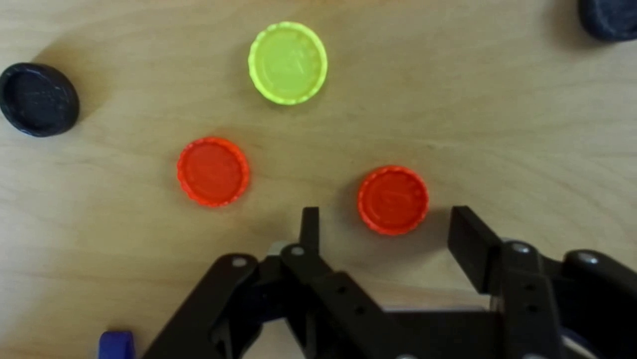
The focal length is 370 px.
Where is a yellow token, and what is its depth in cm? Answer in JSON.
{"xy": [287, 63], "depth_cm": 15.2}
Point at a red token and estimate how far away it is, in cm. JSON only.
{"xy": [393, 200], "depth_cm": 16.6}
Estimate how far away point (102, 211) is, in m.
0.18
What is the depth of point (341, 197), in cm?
17.1
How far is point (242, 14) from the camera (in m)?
0.15
